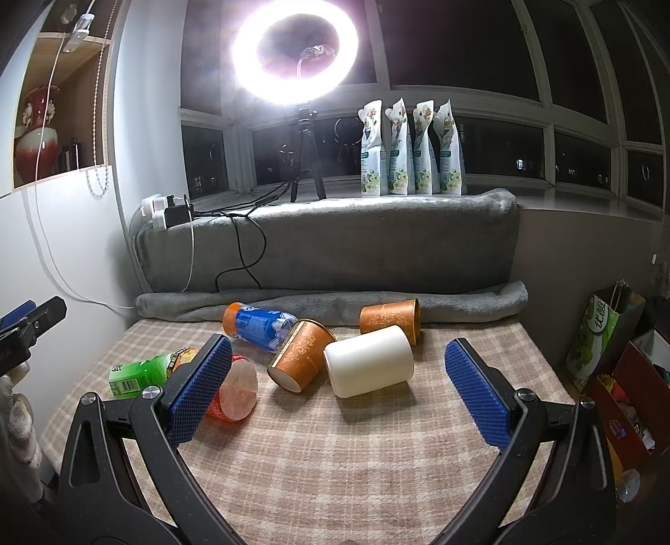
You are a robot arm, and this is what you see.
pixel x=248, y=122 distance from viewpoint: 1.049 m
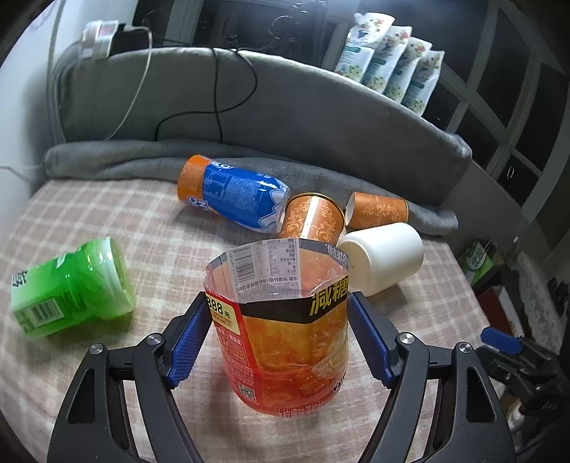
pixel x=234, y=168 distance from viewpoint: 0.236 m
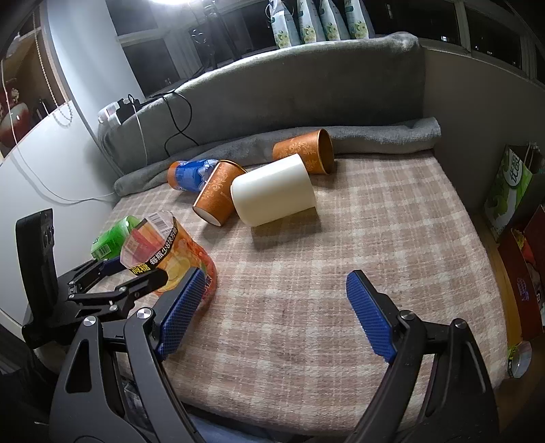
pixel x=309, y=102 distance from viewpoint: 0.335 m
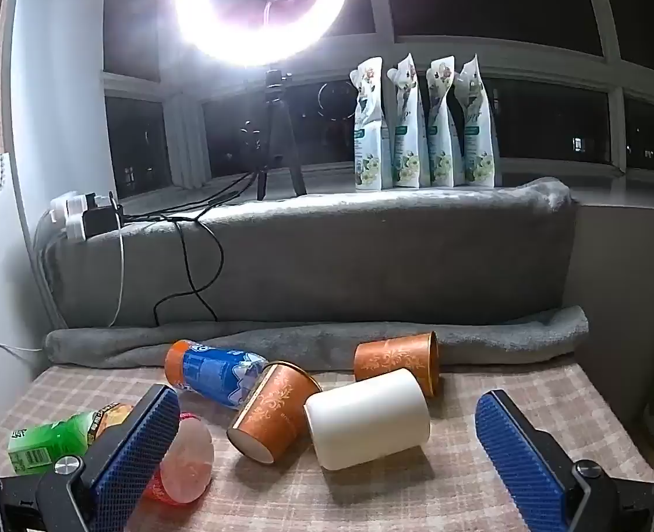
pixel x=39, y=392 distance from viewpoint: 0.400 m
